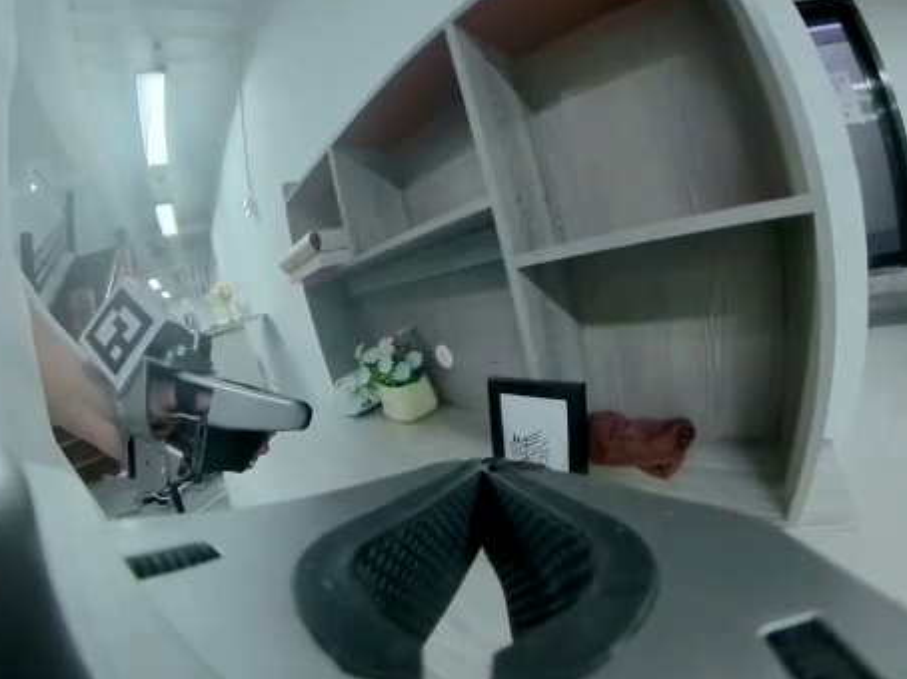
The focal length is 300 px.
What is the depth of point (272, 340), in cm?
177.6
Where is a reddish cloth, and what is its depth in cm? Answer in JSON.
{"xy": [652, 446], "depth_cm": 31.7}
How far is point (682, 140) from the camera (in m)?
0.267
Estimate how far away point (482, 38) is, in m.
0.289
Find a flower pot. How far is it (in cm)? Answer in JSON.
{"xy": [408, 404], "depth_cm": 59.6}
